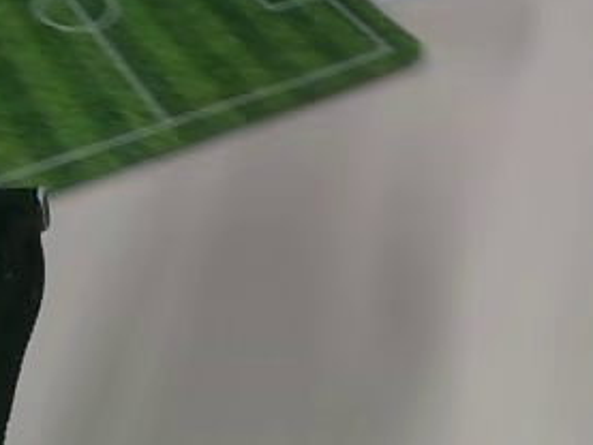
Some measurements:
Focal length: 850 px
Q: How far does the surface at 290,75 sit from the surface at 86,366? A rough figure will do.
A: 148 mm
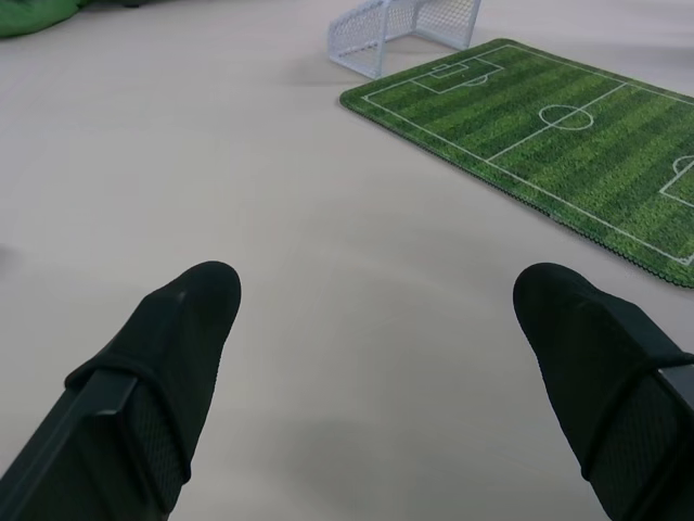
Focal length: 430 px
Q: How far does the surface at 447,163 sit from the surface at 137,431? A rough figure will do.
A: 207 mm
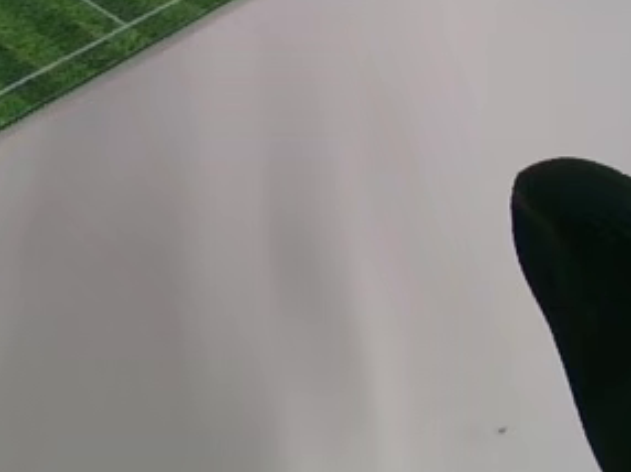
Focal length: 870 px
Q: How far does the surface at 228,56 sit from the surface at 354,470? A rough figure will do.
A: 146 mm
